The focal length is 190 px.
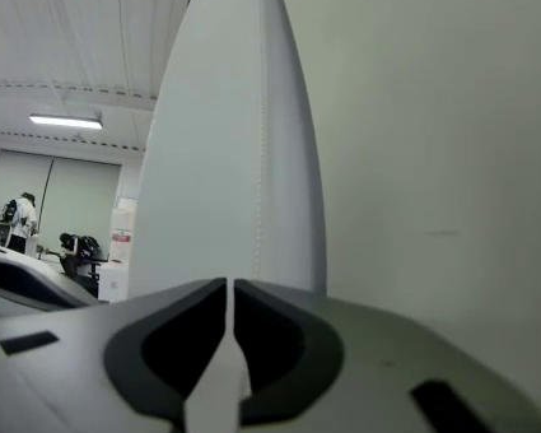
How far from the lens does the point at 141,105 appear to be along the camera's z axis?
1732 mm

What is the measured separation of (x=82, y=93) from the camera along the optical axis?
1305 mm

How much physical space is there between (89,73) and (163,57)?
0.950 metres

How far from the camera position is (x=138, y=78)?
1.390 metres

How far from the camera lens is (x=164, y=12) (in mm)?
785

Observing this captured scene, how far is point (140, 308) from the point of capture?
65 millimetres

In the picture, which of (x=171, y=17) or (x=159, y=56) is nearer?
(x=171, y=17)

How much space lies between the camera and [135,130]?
242.3cm

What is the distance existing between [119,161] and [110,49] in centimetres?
272.4

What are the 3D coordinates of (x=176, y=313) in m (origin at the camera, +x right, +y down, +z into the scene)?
(-0.036, 0.040, 0.068)

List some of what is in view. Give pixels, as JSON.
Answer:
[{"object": "cord", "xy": [265, 91]}]

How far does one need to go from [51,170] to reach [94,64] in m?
3.090

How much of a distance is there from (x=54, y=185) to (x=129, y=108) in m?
2.830

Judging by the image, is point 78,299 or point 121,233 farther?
point 121,233

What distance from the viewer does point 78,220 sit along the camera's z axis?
258.7 cm

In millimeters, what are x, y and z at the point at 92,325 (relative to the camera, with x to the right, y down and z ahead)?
(-59, 42, 47)

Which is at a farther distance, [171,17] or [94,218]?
[94,218]

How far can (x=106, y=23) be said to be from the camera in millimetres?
685
